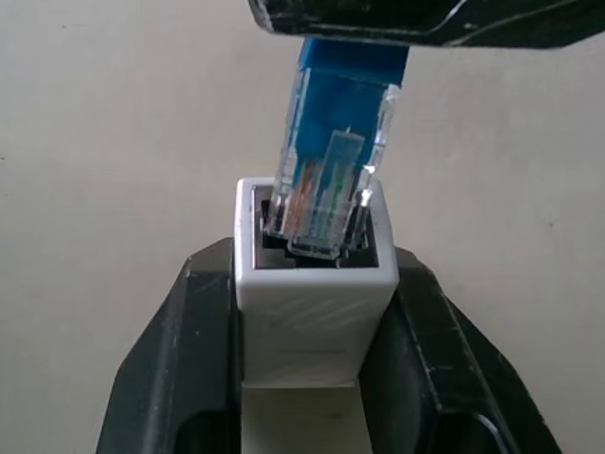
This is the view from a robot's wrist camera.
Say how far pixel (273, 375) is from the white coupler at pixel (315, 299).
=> 2.0 cm
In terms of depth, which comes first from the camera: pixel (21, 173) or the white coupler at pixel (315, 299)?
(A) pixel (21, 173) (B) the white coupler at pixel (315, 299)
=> B
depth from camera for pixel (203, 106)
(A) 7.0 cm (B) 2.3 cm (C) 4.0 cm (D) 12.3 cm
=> D
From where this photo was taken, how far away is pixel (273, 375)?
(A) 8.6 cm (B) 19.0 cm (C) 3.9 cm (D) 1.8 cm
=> A
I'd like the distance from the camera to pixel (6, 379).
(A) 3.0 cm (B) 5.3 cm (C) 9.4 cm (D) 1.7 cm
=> C
